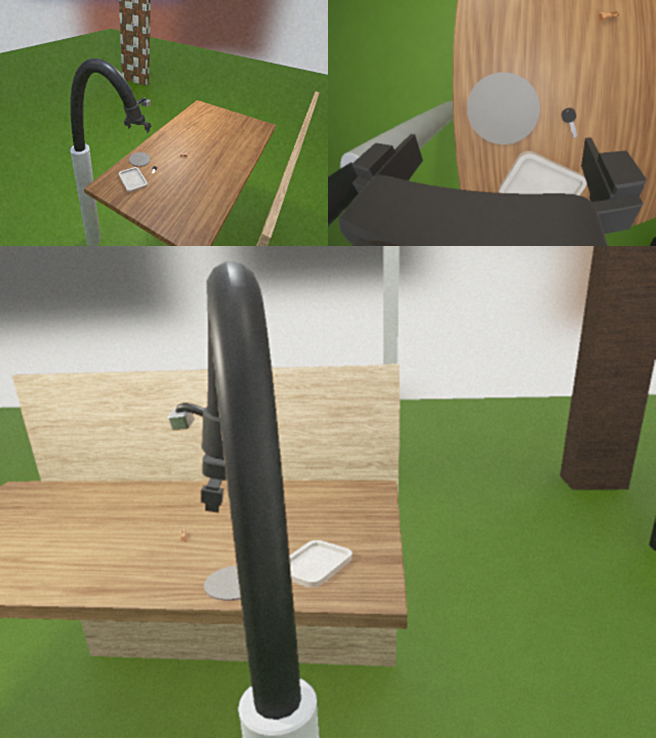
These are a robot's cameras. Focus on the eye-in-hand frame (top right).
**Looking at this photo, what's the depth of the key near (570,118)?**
About 0.272 metres.

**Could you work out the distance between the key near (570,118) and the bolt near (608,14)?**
About 0.174 metres.

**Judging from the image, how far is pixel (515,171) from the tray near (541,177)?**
About 0.046 metres.

